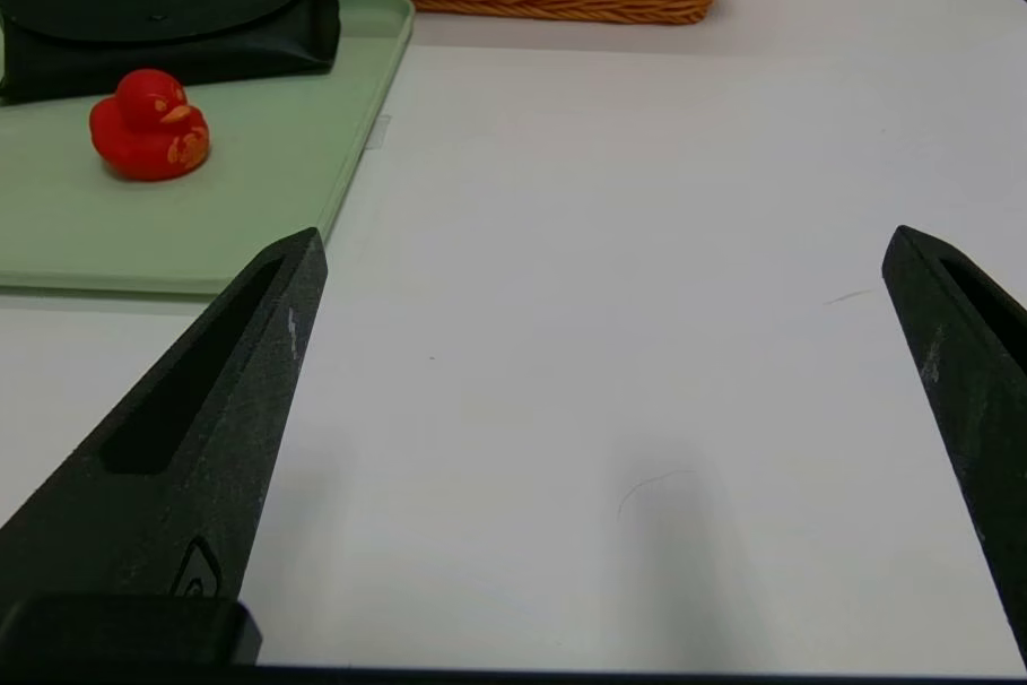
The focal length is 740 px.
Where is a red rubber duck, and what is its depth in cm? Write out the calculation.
Position in the image: (149, 129)
Opposite edges: (106, 161), (186, 103)
Span in pixels = √((186 - 106)² + (161 - 103)²) = 99 px
Real span ≈ 4.1 cm
Depth = focal length · real span / span in pixels = 740 · 4.1 / 99 = 30.6 cm
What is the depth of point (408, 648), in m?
0.17
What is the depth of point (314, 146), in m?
0.33
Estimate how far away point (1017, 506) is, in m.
0.08
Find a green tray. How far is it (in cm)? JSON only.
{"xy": [18, 219], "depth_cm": 28.8}
